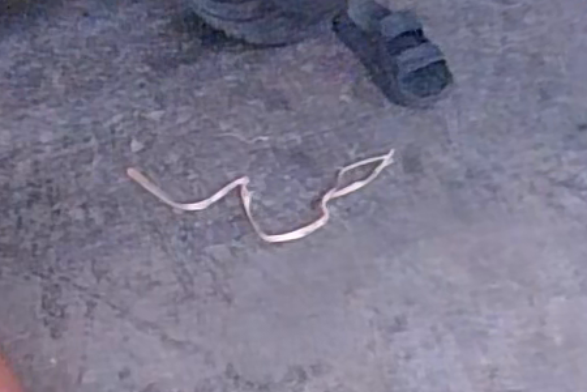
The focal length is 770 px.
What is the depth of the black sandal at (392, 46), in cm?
98.3
